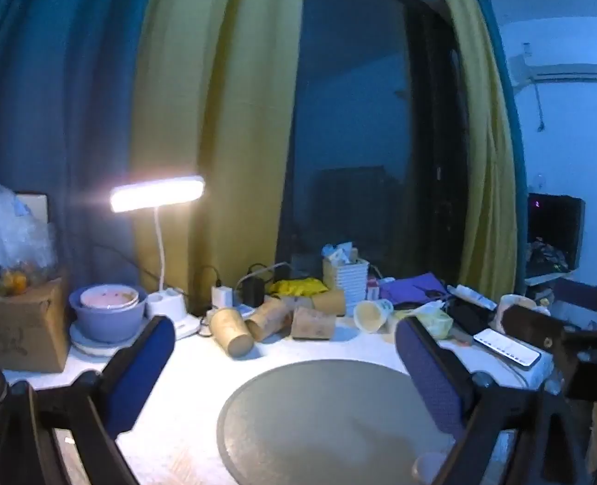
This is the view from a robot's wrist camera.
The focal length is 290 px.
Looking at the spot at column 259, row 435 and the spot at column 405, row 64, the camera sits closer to the spot at column 259, row 435.
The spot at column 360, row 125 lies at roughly 101.5 centimetres from the camera.
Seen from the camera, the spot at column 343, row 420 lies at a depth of 31.8 centimetres.
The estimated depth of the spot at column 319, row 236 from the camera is 93.4 centimetres.
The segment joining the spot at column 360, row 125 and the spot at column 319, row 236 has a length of 47.5 centimetres.
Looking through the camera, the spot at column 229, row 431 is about 28.7 centimetres away.
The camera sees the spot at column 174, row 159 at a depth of 49.6 centimetres.
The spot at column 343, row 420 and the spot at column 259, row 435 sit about 11.1 centimetres from each other.
